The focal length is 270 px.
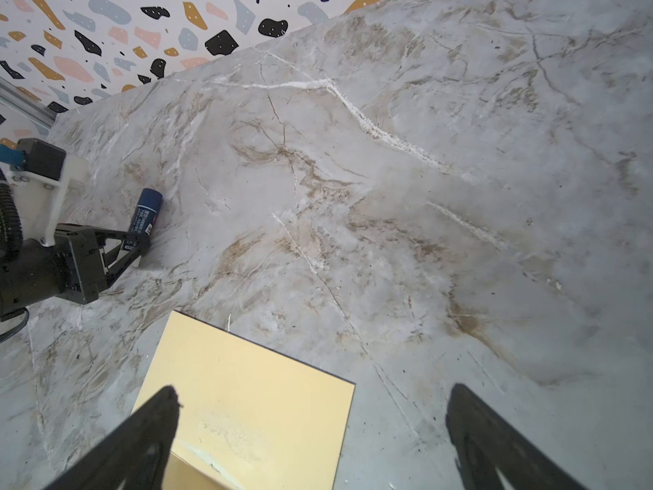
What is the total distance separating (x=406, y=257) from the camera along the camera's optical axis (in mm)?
240

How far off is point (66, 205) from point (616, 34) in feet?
2.465

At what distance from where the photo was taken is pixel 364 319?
0.235 meters

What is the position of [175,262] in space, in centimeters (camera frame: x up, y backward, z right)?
(-2.0, -33.1, -18.7)

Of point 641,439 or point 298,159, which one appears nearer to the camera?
point 641,439

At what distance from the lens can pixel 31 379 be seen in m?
0.353

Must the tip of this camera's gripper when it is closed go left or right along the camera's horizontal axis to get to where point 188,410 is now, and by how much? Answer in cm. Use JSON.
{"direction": "left", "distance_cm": 12.7}

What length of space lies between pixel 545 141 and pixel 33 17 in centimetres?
75.8

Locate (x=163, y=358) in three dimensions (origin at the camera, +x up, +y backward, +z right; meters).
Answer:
(-0.114, -0.290, -0.176)

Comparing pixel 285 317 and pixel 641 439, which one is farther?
pixel 285 317

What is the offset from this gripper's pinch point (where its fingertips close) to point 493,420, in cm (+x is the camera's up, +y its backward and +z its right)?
(0.5, 1.7, 5.1)

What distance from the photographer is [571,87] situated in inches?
9.47

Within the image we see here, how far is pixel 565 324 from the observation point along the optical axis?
191mm

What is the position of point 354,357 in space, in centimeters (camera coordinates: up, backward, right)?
(-8.6, -22.7, 2.2)

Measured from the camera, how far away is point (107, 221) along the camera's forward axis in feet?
1.344

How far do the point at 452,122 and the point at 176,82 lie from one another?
466 millimetres

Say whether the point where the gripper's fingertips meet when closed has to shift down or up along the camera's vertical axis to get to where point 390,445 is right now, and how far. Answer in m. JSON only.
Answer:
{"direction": "down", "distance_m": 0.085}

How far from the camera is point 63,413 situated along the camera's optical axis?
31.5 cm

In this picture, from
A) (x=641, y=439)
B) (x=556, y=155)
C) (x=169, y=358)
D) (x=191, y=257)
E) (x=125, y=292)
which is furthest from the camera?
(x=125, y=292)

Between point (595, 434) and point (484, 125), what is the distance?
0.730 ft

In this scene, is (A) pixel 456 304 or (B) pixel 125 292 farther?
(B) pixel 125 292

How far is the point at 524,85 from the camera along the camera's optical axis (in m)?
0.255

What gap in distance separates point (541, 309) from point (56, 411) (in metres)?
0.512

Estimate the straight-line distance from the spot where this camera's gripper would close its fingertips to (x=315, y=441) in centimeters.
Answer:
15.4

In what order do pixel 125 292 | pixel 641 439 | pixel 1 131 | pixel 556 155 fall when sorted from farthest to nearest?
1. pixel 1 131
2. pixel 125 292
3. pixel 556 155
4. pixel 641 439

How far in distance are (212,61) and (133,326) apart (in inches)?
16.12

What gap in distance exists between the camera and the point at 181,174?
0.385 m
